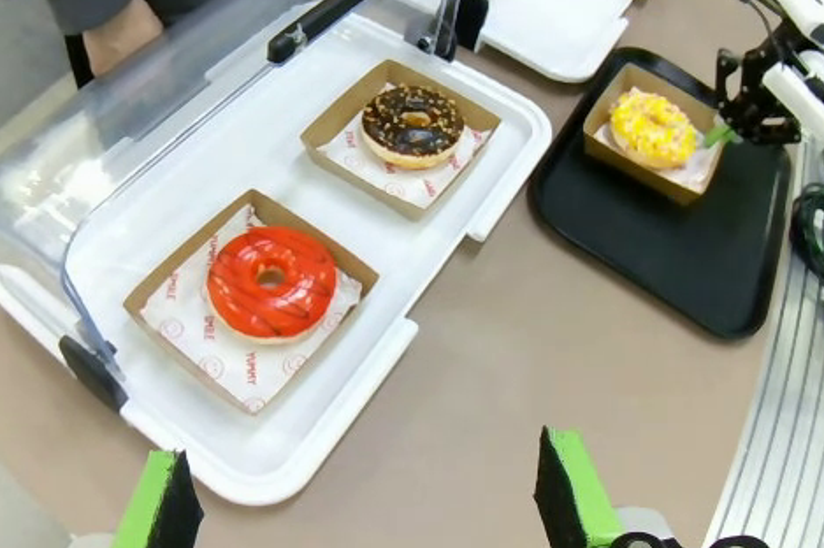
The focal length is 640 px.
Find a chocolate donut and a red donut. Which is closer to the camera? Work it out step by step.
Chocolate donut: at (410, 123), depth ≈ 56.3 cm
Red donut: at (273, 276), depth ≈ 46.7 cm
Compare the depths: 46.7 < 56.3
Answer: red donut
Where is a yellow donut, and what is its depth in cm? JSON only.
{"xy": [652, 130], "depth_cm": 56.1}
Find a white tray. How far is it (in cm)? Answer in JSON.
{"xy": [262, 457], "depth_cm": 41.8}
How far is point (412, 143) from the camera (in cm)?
55.2
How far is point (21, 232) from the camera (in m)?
0.325
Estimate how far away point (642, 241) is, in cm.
55.1
